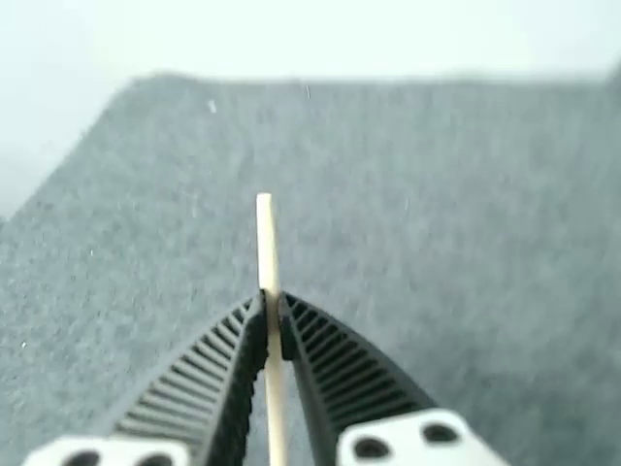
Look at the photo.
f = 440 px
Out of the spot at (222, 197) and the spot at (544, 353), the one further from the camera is the spot at (222, 197).
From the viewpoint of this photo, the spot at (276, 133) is 0.372 metres away.
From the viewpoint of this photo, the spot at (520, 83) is 0.346 metres away.
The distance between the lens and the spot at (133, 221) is 0.343 metres.
